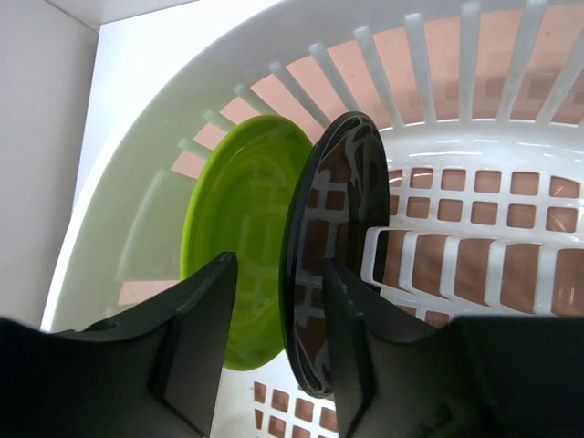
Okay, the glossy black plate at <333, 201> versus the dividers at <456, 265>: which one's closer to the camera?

The glossy black plate

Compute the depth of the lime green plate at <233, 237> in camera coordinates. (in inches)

7.8 in

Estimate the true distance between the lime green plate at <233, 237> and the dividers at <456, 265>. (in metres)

0.133 m

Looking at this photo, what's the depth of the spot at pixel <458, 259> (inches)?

8.4 in

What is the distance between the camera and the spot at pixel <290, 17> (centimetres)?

15.4 cm

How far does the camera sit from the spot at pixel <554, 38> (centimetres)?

14.7 cm

